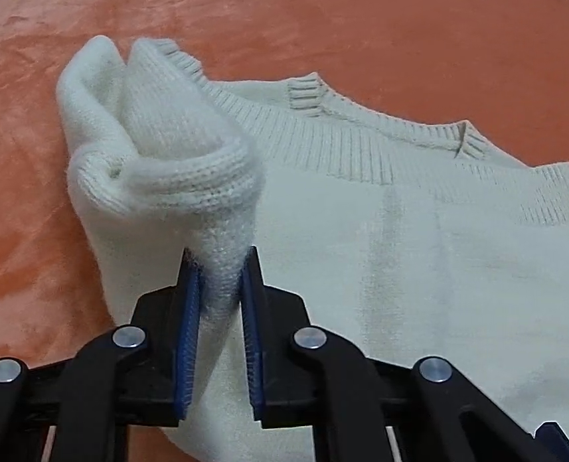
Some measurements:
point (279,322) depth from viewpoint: 96 millimetres.
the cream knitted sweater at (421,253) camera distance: 255 millimetres.
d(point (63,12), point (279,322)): 407 millimetres.
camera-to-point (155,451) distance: 213 millimetres.
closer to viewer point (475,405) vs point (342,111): Point (475,405).
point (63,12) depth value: 334 millimetres.
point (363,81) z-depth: 366 millimetres.
